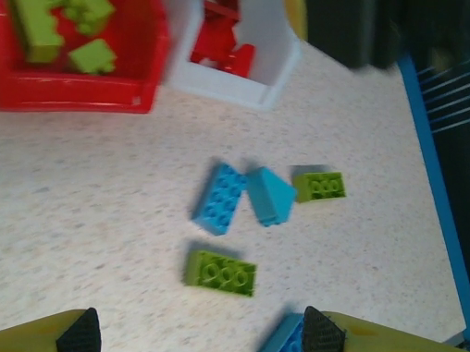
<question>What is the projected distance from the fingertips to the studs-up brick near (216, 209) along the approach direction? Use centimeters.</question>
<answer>22.4 cm.</answer>
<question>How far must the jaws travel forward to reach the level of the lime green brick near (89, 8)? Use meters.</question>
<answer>Approximately 0.260 m.</answer>
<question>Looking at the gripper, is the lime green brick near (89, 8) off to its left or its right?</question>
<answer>I'd say left.</answer>
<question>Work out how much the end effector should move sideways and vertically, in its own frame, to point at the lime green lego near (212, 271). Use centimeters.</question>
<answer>Go 0.9 cm right and 13.0 cm down.</answer>
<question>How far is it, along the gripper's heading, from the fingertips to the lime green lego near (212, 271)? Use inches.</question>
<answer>7.3 in more.</answer>
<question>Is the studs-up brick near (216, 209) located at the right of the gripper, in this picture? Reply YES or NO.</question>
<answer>YES</answer>
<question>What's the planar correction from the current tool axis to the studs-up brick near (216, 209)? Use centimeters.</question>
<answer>Move the gripper 1.3 cm right and 8.8 cm down.</answer>
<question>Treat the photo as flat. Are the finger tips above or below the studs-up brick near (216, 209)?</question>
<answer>The finger tips appear below the studs-up brick near (216, 209) in the photo.</answer>
